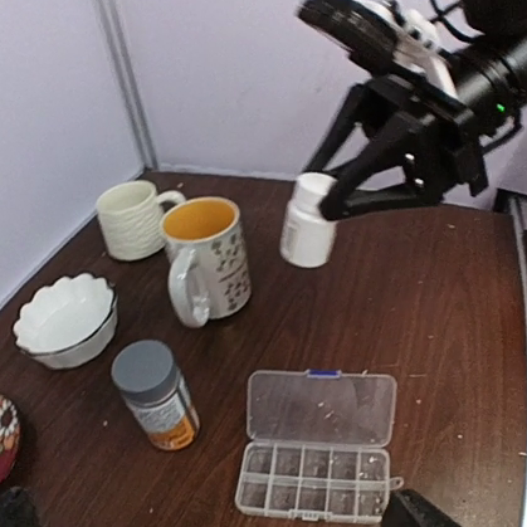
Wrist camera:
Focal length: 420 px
(1) The cap at (144, 369) stays where it is. Does the white bottle at (306, 243) need to be moved left or right to reach it?
Solution: Left
(2) Is the organizer at (315, 464) placed to the right of the hand? Reply YES or NO.
Solution: YES
(3) To bring the cap at (144, 369) over to the organizer at (315, 464), does the robot need to move it down or up in the image?
Solution: Down
(4) When the cap at (144, 369) is moved to the white bottle at (306, 243), is the motion up or down in the image?
Solution: Up
